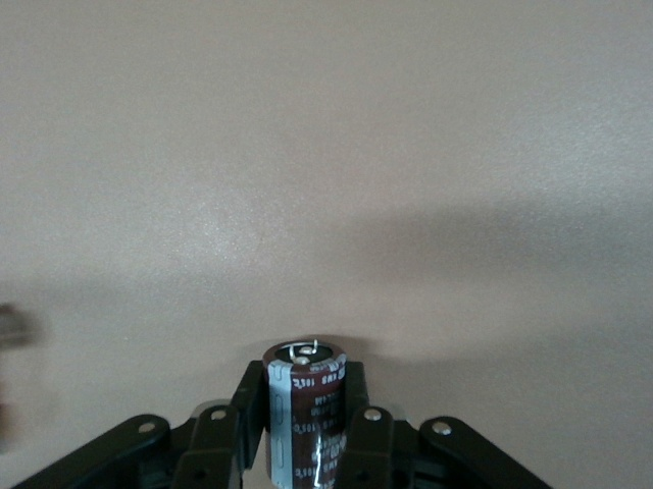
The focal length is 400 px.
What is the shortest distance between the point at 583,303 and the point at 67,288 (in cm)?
22.7

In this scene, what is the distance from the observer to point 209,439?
0.340 feet

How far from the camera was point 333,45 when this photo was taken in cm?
16.6

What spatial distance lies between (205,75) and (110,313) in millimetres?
117

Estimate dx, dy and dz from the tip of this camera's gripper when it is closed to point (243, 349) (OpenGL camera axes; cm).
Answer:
(-2.8, 1.7, -1.1)

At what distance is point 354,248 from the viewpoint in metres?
0.168

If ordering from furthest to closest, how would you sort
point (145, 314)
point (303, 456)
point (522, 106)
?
point (145, 314) → point (522, 106) → point (303, 456)

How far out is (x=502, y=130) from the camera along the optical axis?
0.160 m

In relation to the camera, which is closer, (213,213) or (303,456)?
(303,456)

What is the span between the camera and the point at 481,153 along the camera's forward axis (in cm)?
16.1

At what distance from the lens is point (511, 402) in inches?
6.42

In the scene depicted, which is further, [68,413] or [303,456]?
[68,413]

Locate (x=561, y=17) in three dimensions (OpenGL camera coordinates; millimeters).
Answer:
(92, 92, -155)

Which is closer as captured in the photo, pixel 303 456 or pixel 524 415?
pixel 303 456

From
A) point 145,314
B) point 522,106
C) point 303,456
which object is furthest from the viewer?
point 145,314

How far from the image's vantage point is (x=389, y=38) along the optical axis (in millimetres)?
164

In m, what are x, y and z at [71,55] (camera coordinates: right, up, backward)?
(-0.119, 0.089, -0.180)

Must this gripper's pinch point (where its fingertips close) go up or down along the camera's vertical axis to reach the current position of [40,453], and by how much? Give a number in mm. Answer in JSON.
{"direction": "down", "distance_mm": 37}

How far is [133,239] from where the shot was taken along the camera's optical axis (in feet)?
0.590

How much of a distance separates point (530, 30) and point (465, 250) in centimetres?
9.2

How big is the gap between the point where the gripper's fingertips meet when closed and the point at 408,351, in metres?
0.048

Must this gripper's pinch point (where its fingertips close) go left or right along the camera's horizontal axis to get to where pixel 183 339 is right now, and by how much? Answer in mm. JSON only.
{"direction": "left", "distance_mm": 56}

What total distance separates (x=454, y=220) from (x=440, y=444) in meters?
0.090

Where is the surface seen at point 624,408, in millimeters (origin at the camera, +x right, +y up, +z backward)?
(119, -64, -158)

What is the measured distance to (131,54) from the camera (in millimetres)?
177

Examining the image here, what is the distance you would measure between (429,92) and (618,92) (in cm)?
7.3

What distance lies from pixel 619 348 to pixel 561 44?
0.124 metres
